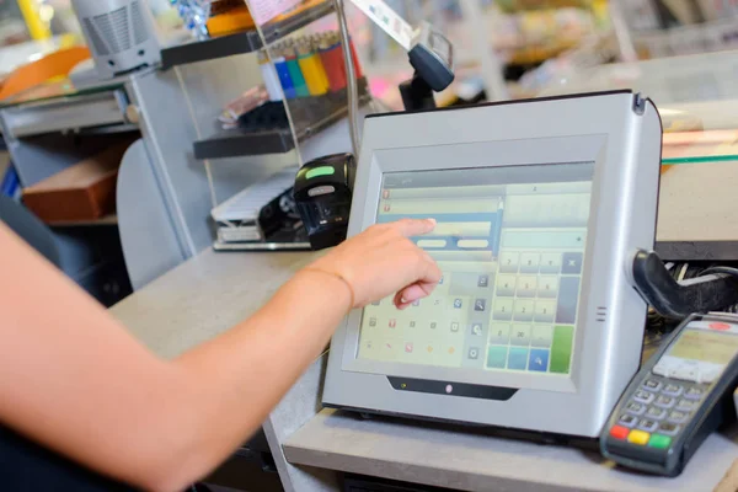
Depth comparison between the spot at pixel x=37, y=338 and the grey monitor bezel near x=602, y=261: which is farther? The grey monitor bezel near x=602, y=261, I'd say.
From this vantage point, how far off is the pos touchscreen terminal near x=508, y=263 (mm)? 1402mm from the camera.
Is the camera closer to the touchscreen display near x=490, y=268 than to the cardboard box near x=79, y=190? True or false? True
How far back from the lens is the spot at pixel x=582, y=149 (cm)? That's 137.6cm.
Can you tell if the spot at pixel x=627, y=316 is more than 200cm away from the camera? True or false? False
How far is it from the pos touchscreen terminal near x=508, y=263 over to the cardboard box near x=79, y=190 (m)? That's roughly 1.190m.
